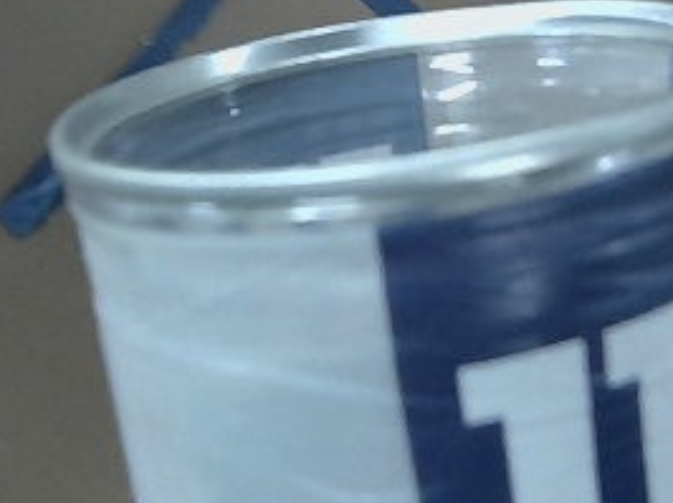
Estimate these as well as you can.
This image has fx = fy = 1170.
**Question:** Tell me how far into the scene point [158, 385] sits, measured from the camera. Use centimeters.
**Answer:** Depth: 12.5 cm.

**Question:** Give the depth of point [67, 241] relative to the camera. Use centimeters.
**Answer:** Somewhere near 32.9 cm.

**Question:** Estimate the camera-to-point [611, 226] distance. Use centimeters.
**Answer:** Somewhere near 11.8 cm.

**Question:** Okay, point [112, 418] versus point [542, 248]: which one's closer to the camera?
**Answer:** The nearer one is point [542, 248].

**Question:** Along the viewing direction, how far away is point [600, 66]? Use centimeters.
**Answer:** About 19.8 cm.

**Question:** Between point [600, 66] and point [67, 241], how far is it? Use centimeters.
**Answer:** Around 18.0 cm, point to point.

